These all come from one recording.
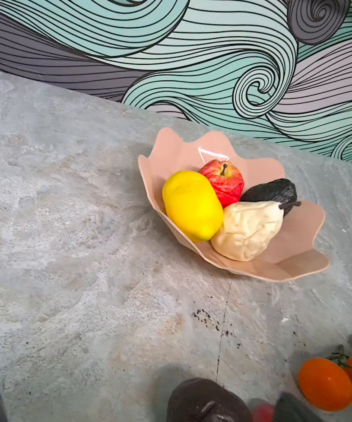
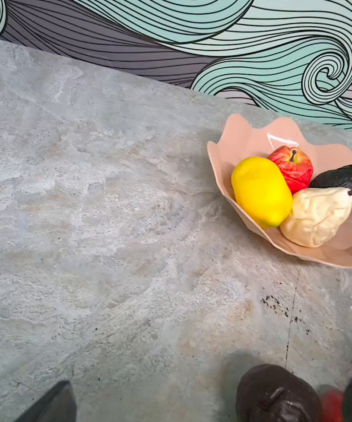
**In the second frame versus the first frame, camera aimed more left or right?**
Left

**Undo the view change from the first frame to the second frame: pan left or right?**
Right

